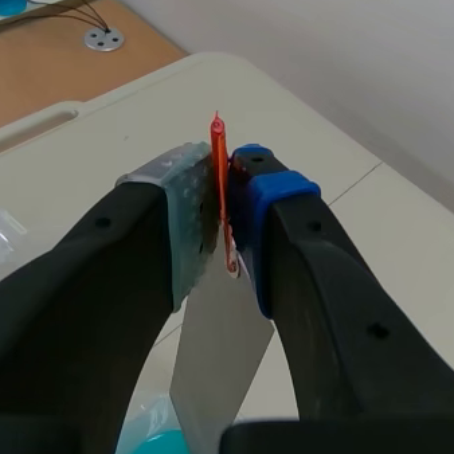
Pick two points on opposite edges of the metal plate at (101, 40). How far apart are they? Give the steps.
Real size ≈ 7.3 cm
Opposite edges: (85, 38), (123, 41)
Apparent size = √((123 − 85)² + (41 − 38)²) = 38 px
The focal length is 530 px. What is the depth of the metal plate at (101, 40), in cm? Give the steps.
Depth = focal length × real size ÷ apparent size = 530 × 7.3 ÷ 38 = 101.8 cm
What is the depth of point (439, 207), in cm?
56.4
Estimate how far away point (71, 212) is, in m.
0.489
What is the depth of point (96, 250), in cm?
8.1
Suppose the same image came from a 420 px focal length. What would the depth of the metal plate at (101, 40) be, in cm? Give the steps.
Depth = focal length × real size ÷ apparent size = 420 × 7.3 ÷ 38 = 80.7 cm
